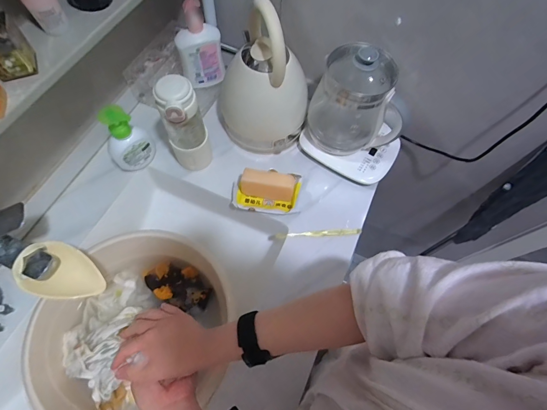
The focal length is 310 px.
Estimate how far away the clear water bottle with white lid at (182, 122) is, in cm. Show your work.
Edges: (168, 74), (200, 170)
Physical span across the view ≈ 19.0 cm
Span in the image = √((200 − 168)² + (170 − 74)²) = 101 px
Depth = focal length × physical span ÷ span in the image = 310 × 19.0 ÷ 101 = 58.3 cm
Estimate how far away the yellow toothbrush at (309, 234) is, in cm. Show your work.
Edges: (269, 236), (361, 231)
Physical span across the view ≈ 18.5 cm
Span in the image = √((361 − 269)² + (236 − 231)²) = 92 px
Depth = focal length × physical span ÷ span in the image = 310 × 18.5 ÷ 92 = 62.3 cm
